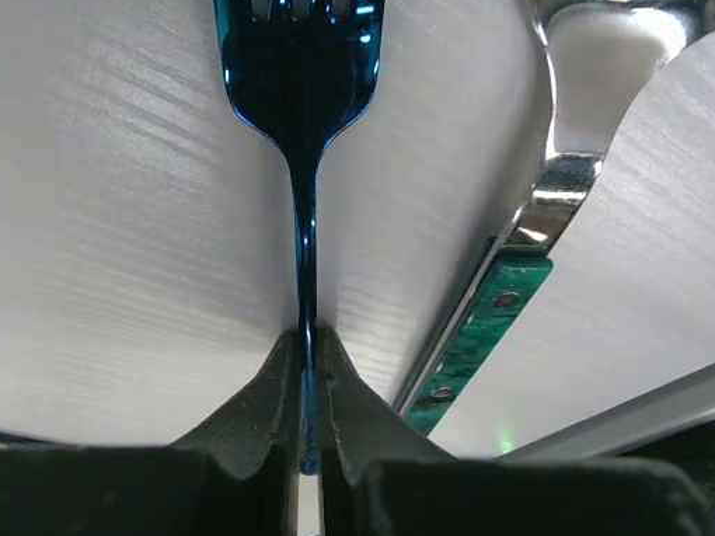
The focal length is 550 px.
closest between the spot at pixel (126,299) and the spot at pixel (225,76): spot at pixel (225,76)
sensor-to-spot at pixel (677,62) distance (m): 0.091
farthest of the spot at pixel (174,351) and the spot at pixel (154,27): spot at pixel (174,351)
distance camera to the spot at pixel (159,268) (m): 0.121
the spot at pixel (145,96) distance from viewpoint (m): 0.088
